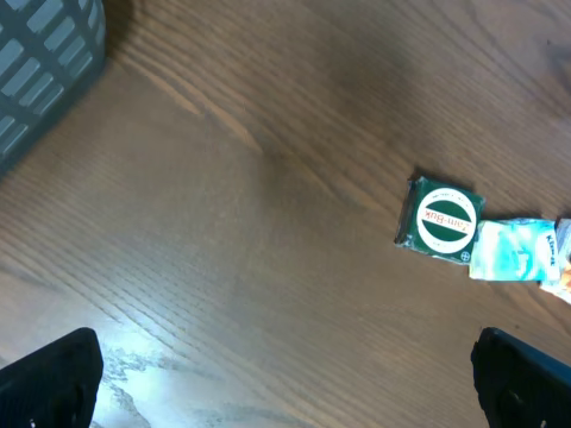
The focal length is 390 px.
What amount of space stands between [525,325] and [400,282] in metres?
0.13

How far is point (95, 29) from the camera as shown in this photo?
0.26 meters

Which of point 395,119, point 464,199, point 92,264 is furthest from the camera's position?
point 395,119

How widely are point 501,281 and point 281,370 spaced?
0.729ft

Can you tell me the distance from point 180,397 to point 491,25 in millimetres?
456

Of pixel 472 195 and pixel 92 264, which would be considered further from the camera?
pixel 472 195

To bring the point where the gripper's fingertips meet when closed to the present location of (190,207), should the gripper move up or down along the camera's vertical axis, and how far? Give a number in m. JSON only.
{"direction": "up", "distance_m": 0.039}

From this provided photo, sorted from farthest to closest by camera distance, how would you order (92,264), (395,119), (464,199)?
(395,119)
(464,199)
(92,264)

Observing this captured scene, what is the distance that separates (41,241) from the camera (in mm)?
308

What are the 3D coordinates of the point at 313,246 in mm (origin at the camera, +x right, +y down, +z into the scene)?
(25, 29, 341)

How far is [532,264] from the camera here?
1.096 ft

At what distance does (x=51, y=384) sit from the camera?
7.6 cm

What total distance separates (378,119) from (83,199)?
268 mm

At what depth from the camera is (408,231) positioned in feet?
1.09

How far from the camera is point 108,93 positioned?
326mm

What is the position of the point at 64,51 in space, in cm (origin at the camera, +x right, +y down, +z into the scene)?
(-14.1, -10.4, 24.4)

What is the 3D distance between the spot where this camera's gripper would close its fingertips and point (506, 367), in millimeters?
50

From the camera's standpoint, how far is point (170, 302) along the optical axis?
0.32m

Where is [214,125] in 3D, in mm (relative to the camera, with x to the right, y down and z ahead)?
(-62, -77, 337)

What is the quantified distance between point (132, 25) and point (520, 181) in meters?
0.39

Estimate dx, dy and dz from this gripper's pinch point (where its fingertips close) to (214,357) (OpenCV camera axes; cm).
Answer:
(-5.8, 8.5, 22.5)

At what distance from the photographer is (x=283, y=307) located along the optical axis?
33.2cm

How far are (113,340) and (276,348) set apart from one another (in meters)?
0.13

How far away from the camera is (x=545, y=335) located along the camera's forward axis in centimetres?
36.6

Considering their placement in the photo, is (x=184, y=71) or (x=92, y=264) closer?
(x=92, y=264)

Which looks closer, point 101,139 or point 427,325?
point 101,139

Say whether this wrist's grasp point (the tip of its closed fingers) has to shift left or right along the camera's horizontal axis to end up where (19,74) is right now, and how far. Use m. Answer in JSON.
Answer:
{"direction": "left", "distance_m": 0.153}
